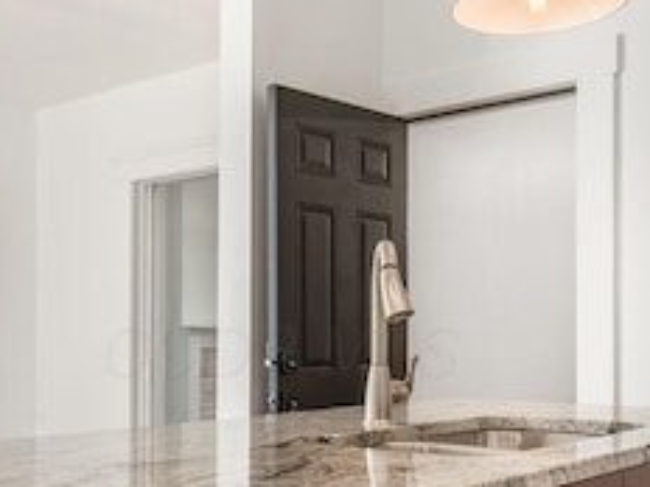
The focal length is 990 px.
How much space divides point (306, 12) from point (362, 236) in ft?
2.88

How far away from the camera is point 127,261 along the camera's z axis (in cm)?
629

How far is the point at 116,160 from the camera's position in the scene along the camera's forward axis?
6428mm

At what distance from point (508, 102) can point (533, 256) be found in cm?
61

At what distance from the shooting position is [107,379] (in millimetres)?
6377

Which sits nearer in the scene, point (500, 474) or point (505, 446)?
point (500, 474)

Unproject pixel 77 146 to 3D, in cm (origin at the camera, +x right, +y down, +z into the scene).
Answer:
(-169, -64, 675)

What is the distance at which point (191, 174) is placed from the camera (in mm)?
6094

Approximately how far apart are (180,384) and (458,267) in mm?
2884

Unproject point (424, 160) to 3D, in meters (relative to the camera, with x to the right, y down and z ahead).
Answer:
(0.41, -0.34, 4.25)

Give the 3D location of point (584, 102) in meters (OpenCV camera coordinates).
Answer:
(0.91, -0.49, 3.63)

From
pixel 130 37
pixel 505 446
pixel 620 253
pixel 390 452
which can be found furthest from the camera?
pixel 130 37

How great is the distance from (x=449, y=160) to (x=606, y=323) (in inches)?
41.2

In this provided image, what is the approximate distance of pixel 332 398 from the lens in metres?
3.71

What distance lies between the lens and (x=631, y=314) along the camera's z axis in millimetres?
3473

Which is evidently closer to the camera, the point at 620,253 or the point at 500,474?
the point at 500,474

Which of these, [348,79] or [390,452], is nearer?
[390,452]

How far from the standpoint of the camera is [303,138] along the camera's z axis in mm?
3651

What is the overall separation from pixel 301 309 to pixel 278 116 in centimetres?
69

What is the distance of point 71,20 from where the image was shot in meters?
5.17

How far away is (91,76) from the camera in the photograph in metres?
6.21

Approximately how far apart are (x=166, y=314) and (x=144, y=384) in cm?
48

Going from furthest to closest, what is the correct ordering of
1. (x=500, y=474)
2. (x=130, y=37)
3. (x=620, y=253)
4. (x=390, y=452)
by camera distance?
(x=130, y=37) → (x=620, y=253) → (x=390, y=452) → (x=500, y=474)
